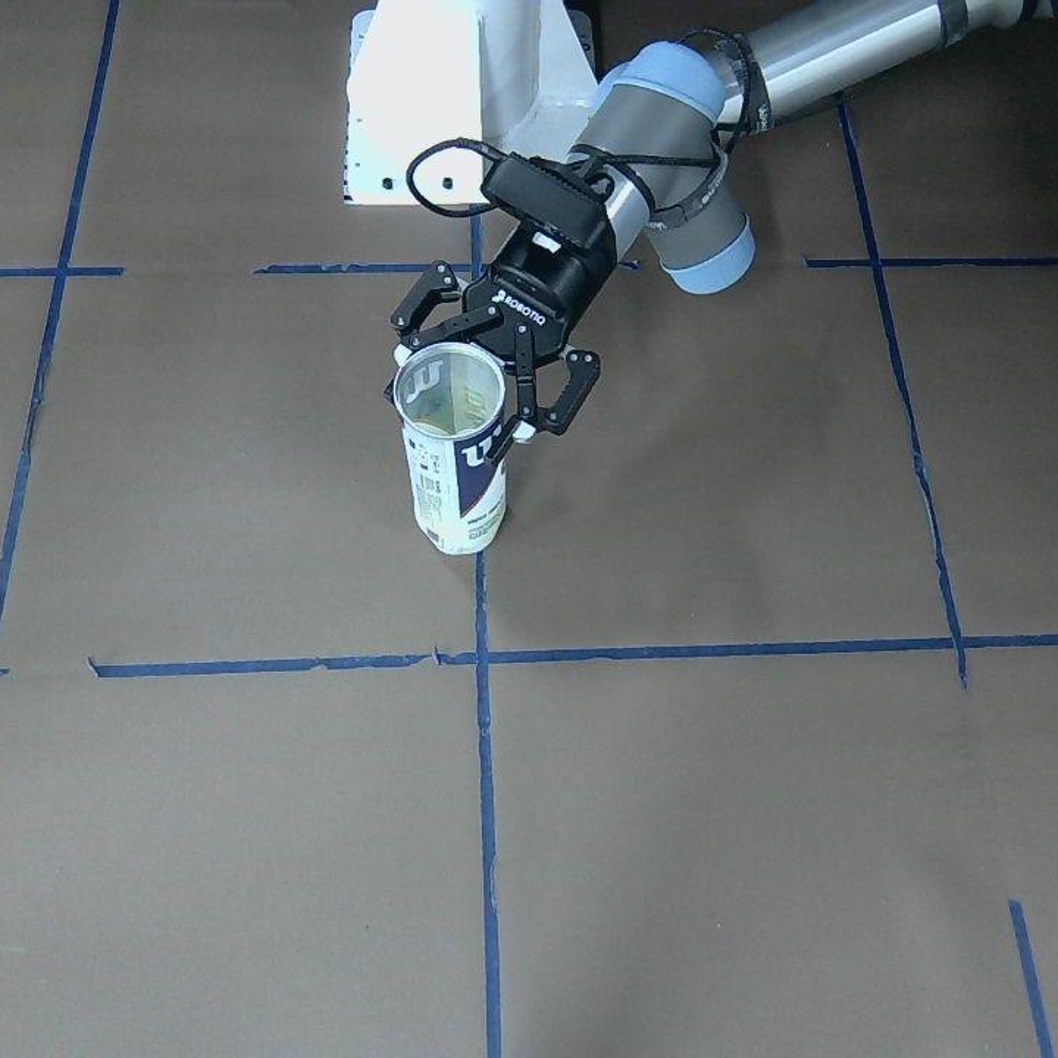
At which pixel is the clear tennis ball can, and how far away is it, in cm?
(450, 396), 76.4 cm
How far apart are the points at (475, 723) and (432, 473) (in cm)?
21.0
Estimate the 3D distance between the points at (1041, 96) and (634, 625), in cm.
78.7
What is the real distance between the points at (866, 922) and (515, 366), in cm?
48.8
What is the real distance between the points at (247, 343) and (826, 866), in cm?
68.0
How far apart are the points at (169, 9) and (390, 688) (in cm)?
82.1
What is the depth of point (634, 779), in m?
0.795
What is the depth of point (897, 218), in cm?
104.8
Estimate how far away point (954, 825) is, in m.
0.795
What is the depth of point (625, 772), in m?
0.800
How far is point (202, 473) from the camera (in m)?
0.889
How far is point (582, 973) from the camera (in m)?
0.742
